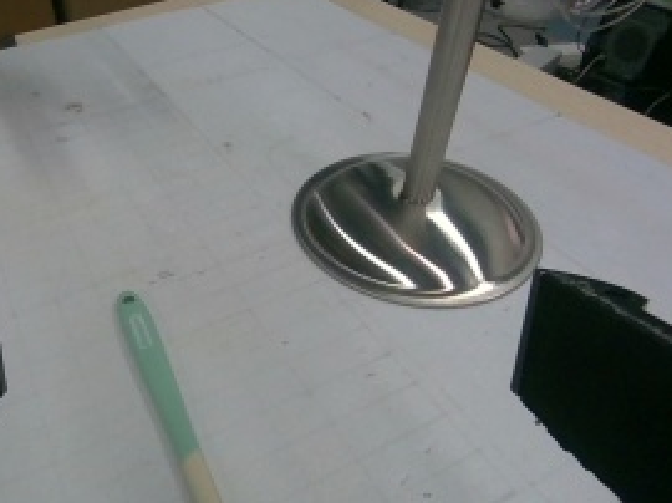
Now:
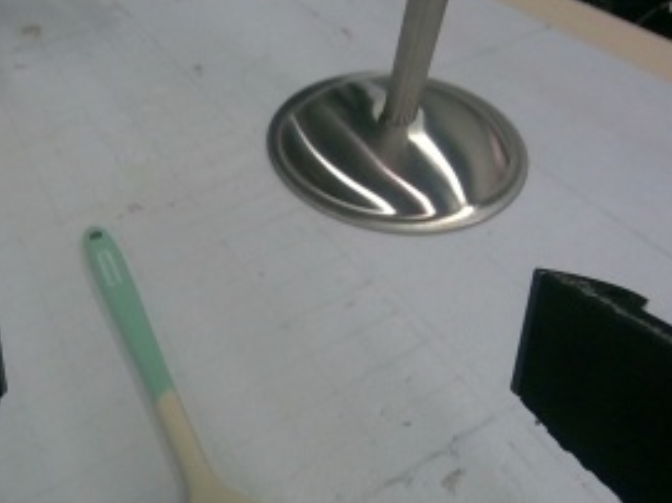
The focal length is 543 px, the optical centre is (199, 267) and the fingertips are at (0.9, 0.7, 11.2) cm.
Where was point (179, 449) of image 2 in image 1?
out of view
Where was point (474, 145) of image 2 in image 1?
[490, 224]
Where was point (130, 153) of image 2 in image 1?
[163, 222]
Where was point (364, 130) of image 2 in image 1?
[384, 208]
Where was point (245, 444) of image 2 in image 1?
out of view
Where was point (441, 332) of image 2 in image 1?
[461, 404]
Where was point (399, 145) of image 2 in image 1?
[417, 222]
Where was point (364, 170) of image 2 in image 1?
[384, 245]
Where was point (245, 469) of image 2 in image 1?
out of view
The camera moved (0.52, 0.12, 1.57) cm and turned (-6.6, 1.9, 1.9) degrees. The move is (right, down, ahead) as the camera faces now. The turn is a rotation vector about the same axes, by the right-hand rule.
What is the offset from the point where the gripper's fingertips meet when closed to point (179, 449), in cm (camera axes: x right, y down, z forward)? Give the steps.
Same point in image 1: out of view, so can't triangulate
Estimated depth ≈ 21.3 cm
Right of the camera = (x − centre x) × depth / focal length = (179 − 199) × 21.3 / 543 = -0.8 cm
Down from the camera = (y − centre y) × depth / focal length = (449 − 267) × 21.3 / 543 = 7.1 cm
Offset = (right, down, depth) − fingertips = (-0.8, 7.1, 21.3) − (0.9, 0.7, 11.2) = (-1.7, 6.4, 10.1) cm
Would the fingertips close on that exact spot? no
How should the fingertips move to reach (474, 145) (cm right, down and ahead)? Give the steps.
Same point in image 1: (490, 224)
Lens distortion: small
Without the rotation = (490, 224) rotated by (6.6, -1.9, -1.9) degrees = (469, 152)
Disparity in y = 152 − 145 = 7 px, too small to triangulate
Estimated depth ≈ 30.7 cm
Right of the camera ≈ 15.7 cm
Down from the camera ≈ -6.9 cm
Offset = (right, down, depth) − fingertips = (15.7, -6.9, 30.7) − (0.9, 0.7, 11.2) = (14.8, -7.6, 19.5) cm
Would the fingertips close on that exact spot? no
